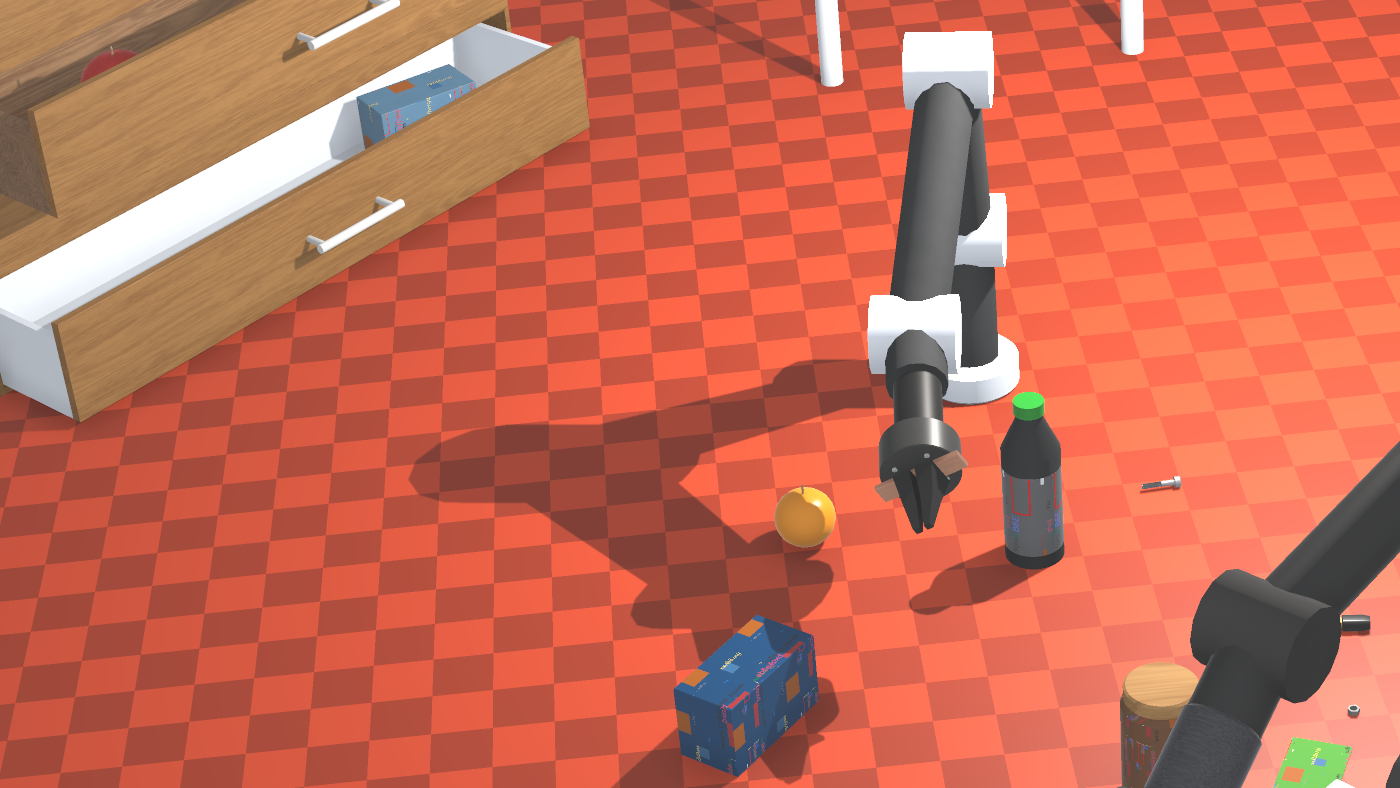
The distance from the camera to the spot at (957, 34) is 3.0m.
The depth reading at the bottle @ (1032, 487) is 3.0m.
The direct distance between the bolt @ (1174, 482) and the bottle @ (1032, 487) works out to 0.2m.
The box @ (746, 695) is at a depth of 2.8m.
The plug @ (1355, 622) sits 2.9m from the camera.
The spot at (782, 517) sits 3.1m from the camera.
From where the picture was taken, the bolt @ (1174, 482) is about 3.1m away.
